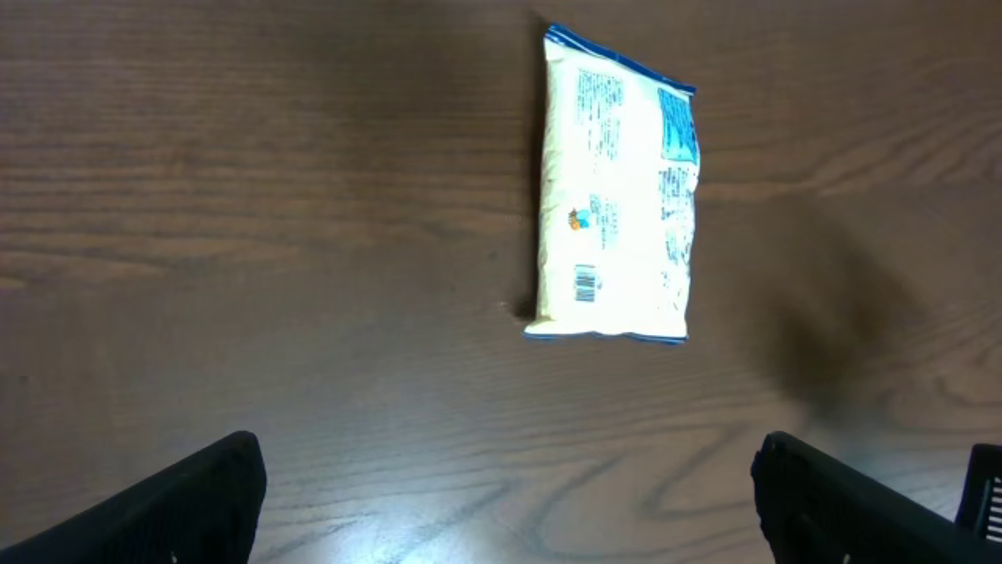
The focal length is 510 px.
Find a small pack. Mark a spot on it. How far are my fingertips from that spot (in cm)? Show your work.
Where the fingertips would meet: at (499, 463), depth ≈ 9.5 cm
Small pack: at (620, 148), depth ≈ 35.1 cm
Forward = object depth - fingertip depth = 35.1 - 9.5 = 25.6 cm
Right of the fingertips ≈ 8.1 cm
Down from the fingertips ≈ -12.7 cm
Total distance = √(forward² + right² + down²) = √(25.6² + 8.1² + (-12.7)²) = 29.7 cm
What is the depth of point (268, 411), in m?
0.331
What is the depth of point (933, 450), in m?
0.459
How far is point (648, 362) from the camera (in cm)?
39.9
